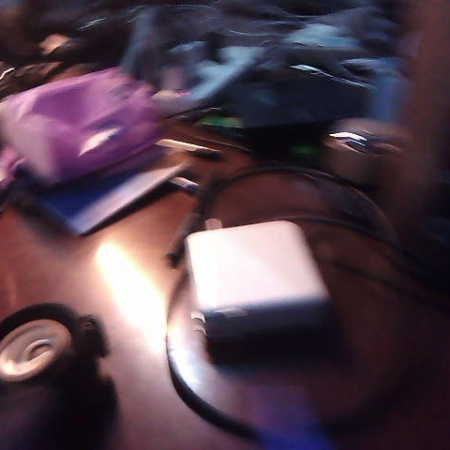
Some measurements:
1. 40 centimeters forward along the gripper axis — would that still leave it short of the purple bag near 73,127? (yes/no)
no
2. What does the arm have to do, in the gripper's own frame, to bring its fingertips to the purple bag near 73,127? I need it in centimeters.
left by 11.7 centimeters, down by 5.4 centimeters and forward by 33.6 centimeters
